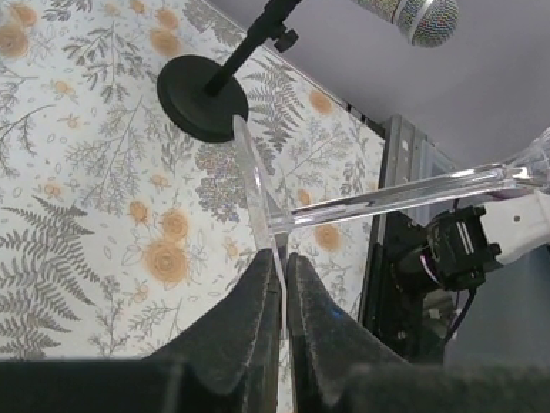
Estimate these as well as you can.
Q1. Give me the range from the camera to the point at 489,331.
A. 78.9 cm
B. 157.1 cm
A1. A. 78.9 cm

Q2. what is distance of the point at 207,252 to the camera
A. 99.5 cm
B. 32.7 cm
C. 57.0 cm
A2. C. 57.0 cm

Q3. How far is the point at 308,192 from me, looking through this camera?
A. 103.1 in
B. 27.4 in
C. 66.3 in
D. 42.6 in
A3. B. 27.4 in

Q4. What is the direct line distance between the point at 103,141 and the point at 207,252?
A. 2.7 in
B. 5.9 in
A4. B. 5.9 in

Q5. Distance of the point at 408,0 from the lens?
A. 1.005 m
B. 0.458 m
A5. B. 0.458 m

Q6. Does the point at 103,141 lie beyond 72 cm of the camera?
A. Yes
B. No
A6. B. No

